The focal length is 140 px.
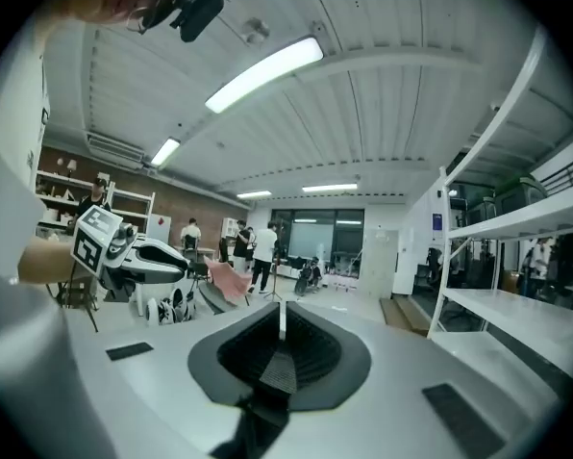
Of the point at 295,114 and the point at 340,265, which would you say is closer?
the point at 295,114

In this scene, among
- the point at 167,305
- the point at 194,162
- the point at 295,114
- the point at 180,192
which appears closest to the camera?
the point at 167,305

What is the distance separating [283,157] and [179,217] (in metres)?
3.401

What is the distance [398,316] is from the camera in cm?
202.1

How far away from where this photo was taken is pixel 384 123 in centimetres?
143.7

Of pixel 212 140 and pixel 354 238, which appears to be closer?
pixel 212 140

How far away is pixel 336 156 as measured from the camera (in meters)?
2.382

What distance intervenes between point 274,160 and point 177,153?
1.910 metres

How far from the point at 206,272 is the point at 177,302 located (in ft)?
3.241

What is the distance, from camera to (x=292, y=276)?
4.896m

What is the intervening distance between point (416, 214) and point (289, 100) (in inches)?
152.21

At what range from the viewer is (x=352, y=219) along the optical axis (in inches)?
163.86

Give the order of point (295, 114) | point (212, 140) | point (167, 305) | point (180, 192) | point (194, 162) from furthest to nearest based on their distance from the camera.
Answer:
point (180, 192)
point (194, 162)
point (212, 140)
point (295, 114)
point (167, 305)

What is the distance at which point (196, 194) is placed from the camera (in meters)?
4.048

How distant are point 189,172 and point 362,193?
4895 mm

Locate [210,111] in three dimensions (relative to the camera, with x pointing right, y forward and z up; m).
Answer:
(-1.019, 1.509, 1.606)

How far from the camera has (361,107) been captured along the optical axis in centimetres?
129.9

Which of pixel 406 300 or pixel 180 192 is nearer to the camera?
pixel 406 300

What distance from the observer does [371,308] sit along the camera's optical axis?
2.634 metres

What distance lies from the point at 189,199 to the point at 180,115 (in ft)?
9.356

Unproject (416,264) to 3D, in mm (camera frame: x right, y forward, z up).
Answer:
(3053, 2724, -800)

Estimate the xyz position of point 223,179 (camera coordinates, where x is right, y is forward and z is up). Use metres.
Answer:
(-1.825, 3.914, 1.462)

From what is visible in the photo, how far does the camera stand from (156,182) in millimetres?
3019
